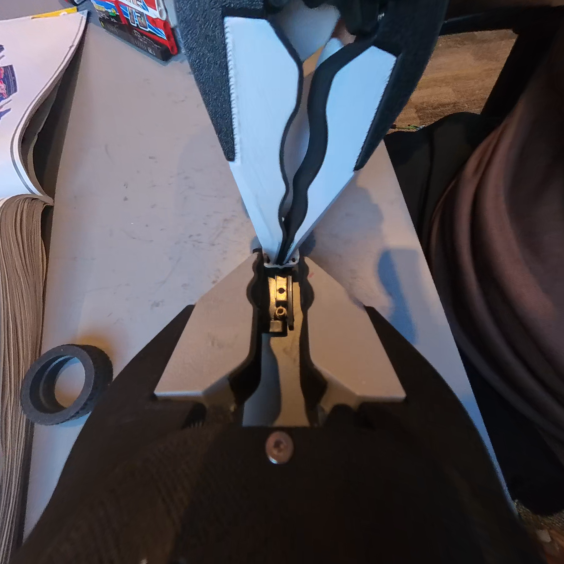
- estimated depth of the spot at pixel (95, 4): 23.4cm
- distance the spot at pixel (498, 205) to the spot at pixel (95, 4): 41.7cm
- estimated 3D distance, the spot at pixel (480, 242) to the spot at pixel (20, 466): 33.9cm
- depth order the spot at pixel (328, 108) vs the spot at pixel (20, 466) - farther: the spot at pixel (20, 466)
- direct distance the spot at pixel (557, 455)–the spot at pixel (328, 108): 33.2cm
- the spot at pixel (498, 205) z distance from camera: 18.5cm
